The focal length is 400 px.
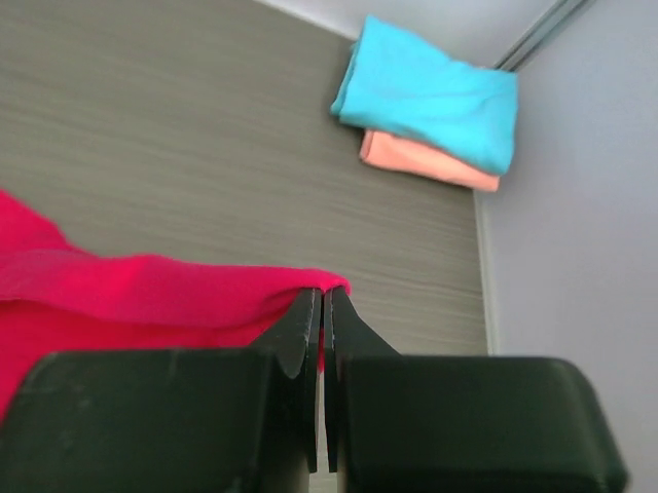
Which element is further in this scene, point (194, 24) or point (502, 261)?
point (502, 261)

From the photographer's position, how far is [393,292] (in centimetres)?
51.1

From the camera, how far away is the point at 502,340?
22.09 inches

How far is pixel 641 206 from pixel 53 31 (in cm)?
69.8

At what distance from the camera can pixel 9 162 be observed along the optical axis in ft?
1.285

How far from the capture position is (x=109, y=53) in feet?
1.573

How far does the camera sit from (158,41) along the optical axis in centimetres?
51.4

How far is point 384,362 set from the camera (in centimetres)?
3.5

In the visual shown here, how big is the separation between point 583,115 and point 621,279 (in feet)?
0.778

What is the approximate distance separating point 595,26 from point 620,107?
0.150 metres

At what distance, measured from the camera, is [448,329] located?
524mm

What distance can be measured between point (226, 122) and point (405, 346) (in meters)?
0.357

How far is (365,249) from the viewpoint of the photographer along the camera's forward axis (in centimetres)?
51.9

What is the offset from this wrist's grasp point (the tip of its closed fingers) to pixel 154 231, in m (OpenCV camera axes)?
(-0.182, -0.033, 0.273)

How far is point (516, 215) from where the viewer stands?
24.18 inches

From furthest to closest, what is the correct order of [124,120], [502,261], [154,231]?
[502,261] > [124,120] > [154,231]

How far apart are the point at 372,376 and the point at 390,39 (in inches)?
25.45

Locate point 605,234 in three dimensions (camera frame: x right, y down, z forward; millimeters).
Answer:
(328, -14, 476)

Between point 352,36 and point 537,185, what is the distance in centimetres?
38.1

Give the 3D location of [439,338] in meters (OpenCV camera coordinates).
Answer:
(0.139, 0.118, 0.513)

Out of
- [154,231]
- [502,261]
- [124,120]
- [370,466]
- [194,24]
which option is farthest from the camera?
[502,261]

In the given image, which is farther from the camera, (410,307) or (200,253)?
(410,307)

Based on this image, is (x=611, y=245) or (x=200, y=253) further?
(x=611, y=245)

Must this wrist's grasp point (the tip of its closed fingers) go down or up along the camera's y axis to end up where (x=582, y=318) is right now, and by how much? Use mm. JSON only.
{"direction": "down", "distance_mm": 69}

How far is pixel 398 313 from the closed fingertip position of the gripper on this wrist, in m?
0.369

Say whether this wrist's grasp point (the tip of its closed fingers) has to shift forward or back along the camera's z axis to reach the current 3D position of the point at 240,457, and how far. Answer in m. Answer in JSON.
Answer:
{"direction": "back", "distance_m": 0.116}

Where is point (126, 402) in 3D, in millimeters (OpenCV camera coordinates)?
(-17, 13, 32)
